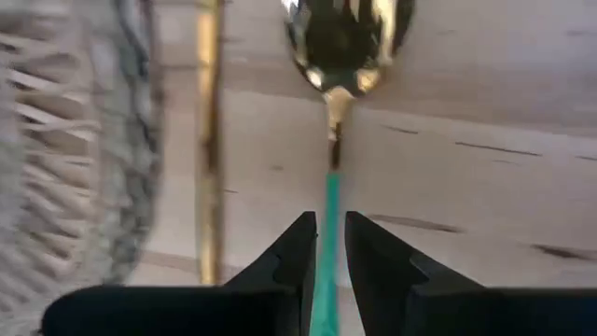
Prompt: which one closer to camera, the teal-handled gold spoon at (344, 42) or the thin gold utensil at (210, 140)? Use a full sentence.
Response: In the comparison between the teal-handled gold spoon at (344, 42) and the thin gold utensil at (210, 140), the closer to the camera is the teal-handled gold spoon.

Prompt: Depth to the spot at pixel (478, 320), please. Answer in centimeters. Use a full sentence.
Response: From where the picture was taken, the spot at pixel (478, 320) is about 3.9cm away.

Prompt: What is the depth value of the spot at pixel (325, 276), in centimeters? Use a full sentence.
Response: The spot at pixel (325, 276) is at a depth of 15.0cm.

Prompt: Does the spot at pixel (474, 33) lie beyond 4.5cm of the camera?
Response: Yes.

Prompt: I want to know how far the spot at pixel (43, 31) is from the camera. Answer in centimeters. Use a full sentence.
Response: The estimated depth of the spot at pixel (43, 31) from the camera is 11.8cm.

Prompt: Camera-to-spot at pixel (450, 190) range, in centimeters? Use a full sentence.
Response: In this image, the depth of the spot at pixel (450, 190) is roughly 12.6cm.

